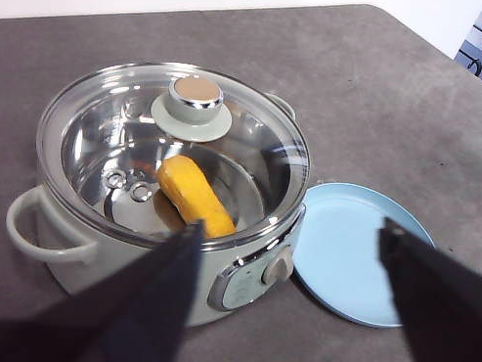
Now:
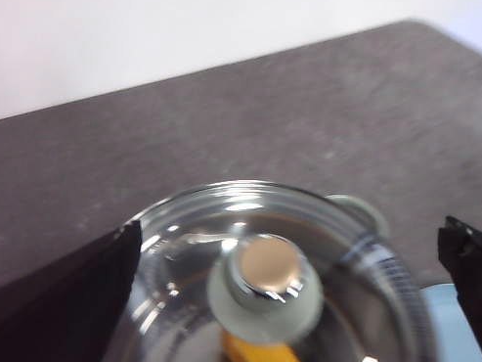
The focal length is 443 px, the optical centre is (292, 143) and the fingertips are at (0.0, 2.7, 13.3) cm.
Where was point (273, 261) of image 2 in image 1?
[200, 89]
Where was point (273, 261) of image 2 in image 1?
[200, 89]
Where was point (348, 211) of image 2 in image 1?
[269, 100]
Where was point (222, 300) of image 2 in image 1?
[160, 113]
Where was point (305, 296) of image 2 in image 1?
[217, 118]
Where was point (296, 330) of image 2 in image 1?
[209, 135]
